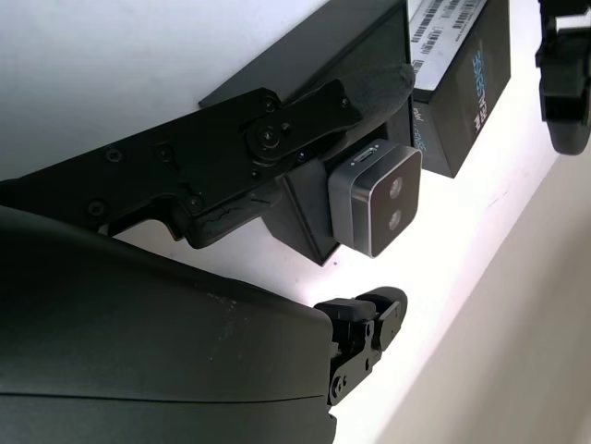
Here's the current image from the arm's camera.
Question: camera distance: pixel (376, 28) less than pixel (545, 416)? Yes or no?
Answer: Yes

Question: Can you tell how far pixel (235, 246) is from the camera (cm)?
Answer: ~17.8 centimetres

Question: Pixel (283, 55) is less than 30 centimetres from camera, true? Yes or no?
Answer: Yes

